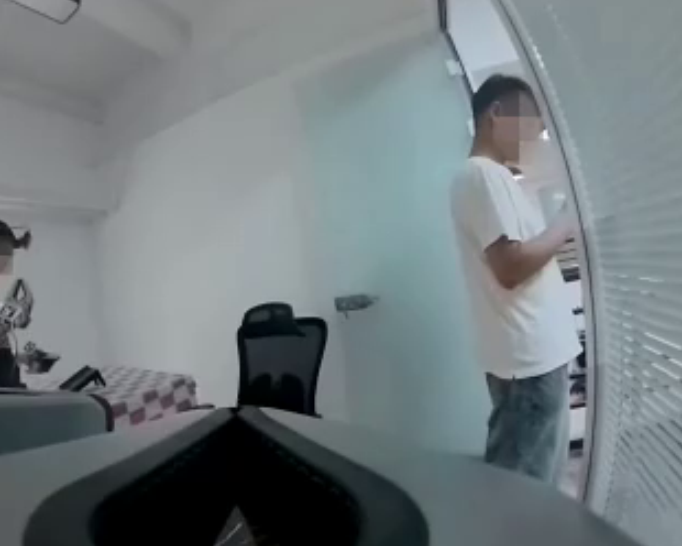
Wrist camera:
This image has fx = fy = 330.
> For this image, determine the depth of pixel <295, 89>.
About 1.94m.
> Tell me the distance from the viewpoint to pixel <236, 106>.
About 2.05m.
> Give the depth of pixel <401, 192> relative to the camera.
About 1.79m.
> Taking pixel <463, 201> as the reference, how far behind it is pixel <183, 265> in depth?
About 1.15m.
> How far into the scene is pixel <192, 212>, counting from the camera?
About 2.14m.
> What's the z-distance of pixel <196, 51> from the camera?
About 2.16m.
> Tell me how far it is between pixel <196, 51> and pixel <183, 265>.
About 1.78m.
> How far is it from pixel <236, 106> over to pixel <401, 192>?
About 1.29m.
